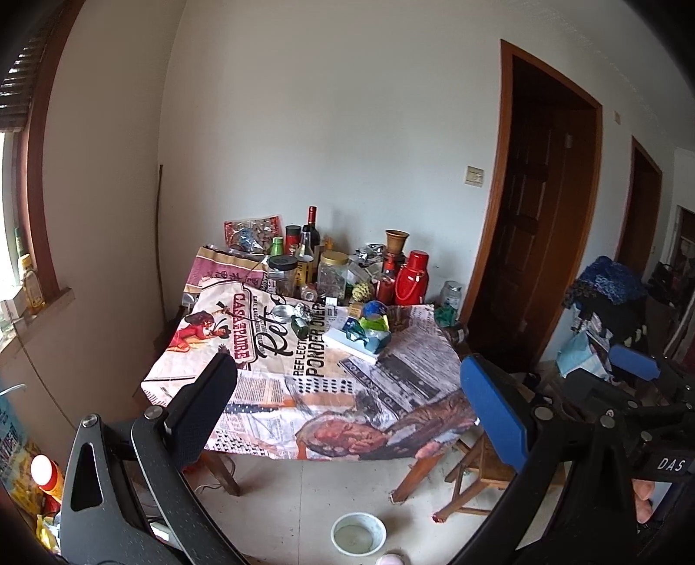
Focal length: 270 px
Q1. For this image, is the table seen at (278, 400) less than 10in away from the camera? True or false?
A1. false

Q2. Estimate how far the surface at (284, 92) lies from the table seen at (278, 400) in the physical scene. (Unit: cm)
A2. approx 104.3cm

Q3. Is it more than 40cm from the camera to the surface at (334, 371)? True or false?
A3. true

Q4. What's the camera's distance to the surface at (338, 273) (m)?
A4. 0.833m.

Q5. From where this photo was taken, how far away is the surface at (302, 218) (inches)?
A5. 41.8in or so.

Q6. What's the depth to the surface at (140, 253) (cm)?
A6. Approximately 88.8cm.

